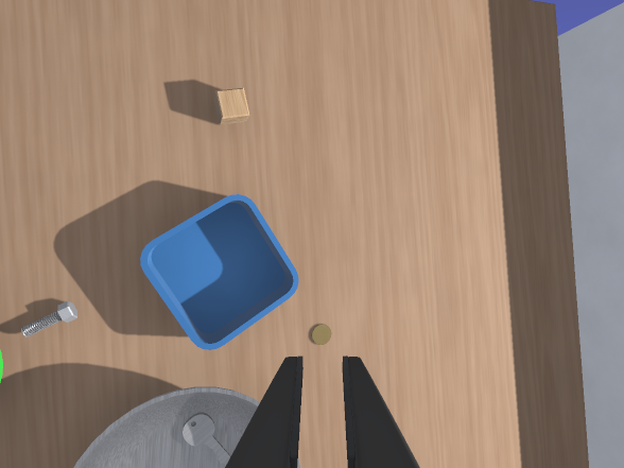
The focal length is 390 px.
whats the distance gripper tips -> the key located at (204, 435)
26.0cm
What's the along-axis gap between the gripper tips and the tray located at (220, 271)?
19.1cm
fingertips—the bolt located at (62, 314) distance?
25.3cm
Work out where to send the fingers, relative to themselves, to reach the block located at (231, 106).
7.3cm to the left, 2.7cm up, 23.7cm forward
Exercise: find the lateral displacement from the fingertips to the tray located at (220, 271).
8.6cm to the left
